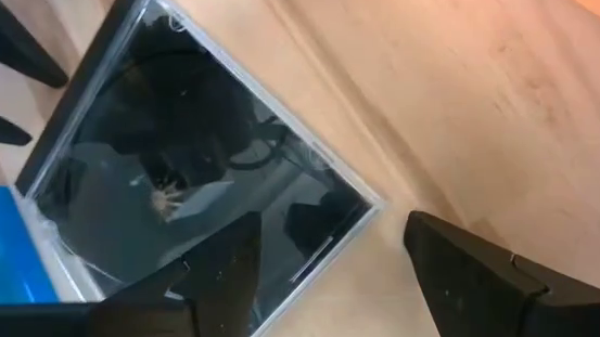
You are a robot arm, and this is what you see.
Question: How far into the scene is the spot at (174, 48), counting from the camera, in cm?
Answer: Maybe 13.9 centimetres.

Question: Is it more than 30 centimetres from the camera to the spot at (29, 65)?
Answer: no

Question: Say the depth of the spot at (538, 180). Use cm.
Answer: Estimated at 9.0 centimetres.

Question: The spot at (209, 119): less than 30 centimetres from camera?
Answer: yes

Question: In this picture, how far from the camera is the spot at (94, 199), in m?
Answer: Its depth is about 0.158 metres.

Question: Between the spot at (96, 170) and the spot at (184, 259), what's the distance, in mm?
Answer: Around 108 millimetres, point to point.

